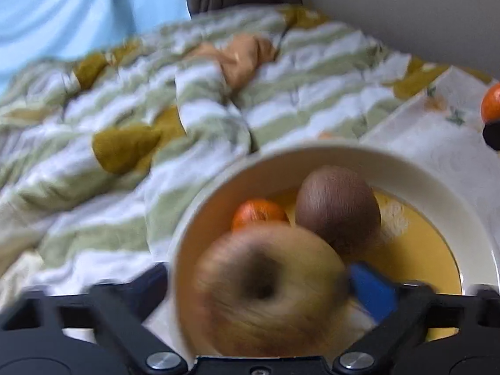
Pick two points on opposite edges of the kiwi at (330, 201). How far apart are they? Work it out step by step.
Real span ≈ 5.4 cm
Opposite edges: (303, 182), (377, 234)
Apparent span = √((377 - 303)² + (234 - 182)²) = 90 px
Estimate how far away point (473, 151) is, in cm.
26.1
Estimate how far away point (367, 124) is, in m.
0.500
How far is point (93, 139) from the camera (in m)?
0.512
